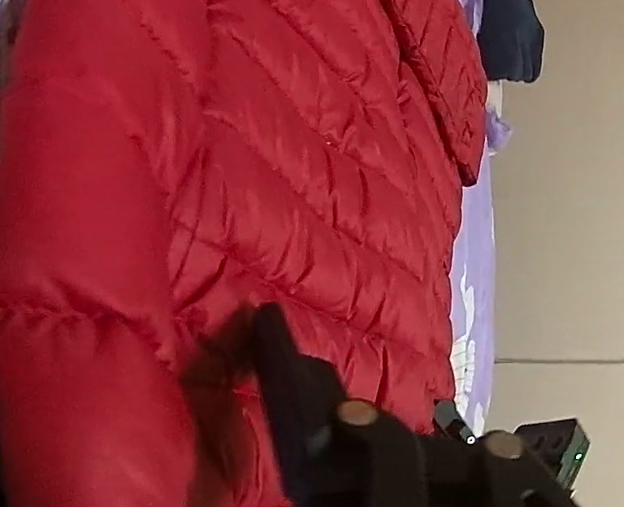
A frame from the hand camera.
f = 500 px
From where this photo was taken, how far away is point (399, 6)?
The distance from the camera to point (399, 6) is 0.281 metres.

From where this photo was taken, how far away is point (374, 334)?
The distance from the camera to point (374, 334) is 0.203 metres.

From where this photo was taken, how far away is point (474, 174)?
The distance from the camera to point (474, 174) is 0.476 metres.

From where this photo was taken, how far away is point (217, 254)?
The distance from the camera to point (217, 254) is 0.124 metres.

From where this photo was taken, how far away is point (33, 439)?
The distance from the camera to point (33, 439) is 0.062 metres.

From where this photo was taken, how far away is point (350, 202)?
The distance from the camera to point (350, 202) is 0.198 metres.

